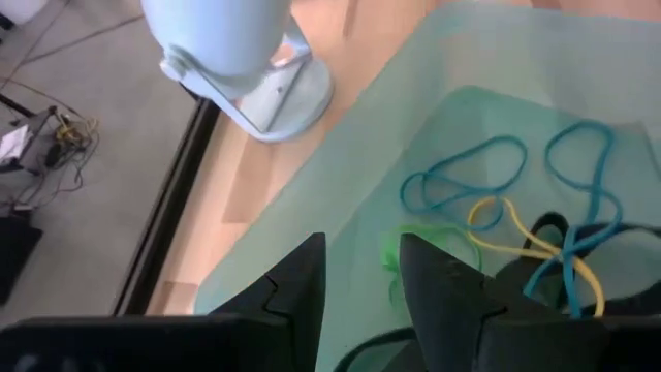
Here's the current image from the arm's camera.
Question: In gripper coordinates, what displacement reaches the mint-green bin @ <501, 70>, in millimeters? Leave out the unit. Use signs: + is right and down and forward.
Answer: +117, -54, +172

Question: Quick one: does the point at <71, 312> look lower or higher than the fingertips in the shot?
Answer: Lower

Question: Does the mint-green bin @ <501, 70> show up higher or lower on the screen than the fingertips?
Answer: Higher

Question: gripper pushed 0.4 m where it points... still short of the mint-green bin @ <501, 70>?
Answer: No

